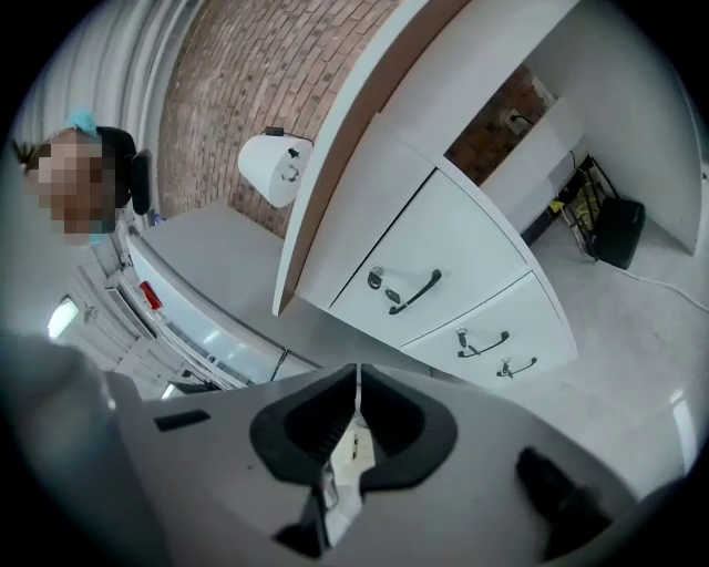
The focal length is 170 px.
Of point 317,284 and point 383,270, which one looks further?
point 317,284

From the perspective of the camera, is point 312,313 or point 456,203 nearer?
point 456,203

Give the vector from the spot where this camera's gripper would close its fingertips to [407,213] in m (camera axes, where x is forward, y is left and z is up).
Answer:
(0.074, -0.065, 0.132)

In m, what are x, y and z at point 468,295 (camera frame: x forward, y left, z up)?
(0.228, -0.169, -0.020)

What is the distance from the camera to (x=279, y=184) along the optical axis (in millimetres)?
431

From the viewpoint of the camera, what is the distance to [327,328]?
25.05 inches

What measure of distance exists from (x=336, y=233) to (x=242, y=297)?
50.3 centimetres

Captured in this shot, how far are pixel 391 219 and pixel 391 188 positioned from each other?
0.036 m

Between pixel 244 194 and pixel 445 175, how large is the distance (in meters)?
1.068

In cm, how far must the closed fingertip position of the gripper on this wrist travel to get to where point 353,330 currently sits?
61.0

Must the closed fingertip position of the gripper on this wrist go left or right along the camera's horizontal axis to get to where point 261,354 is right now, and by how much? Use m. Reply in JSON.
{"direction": "left", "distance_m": 0.286}

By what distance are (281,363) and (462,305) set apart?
0.510 meters

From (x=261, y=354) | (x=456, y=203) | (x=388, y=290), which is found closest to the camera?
(x=456, y=203)

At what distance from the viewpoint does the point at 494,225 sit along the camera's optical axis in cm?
15.8

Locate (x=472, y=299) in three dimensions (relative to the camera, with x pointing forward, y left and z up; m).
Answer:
(0.231, -0.180, -0.028)

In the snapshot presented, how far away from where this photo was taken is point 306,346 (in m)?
0.544

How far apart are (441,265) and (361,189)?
14.0 cm

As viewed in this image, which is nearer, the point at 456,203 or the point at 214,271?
the point at 456,203

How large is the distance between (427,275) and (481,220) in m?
0.100

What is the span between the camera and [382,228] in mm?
202

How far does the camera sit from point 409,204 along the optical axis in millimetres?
174

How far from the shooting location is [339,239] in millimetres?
228

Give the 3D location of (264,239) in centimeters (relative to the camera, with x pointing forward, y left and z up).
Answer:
(77.8, 46.9, 21.4)

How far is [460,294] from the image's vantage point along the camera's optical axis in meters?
0.231

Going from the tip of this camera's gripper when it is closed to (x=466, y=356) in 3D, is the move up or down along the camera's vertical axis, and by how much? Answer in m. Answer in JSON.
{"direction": "down", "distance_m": 0.103}

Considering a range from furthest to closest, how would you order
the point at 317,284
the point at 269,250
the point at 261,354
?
the point at 269,250 → the point at 261,354 → the point at 317,284

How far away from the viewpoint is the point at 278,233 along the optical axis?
35.76 inches
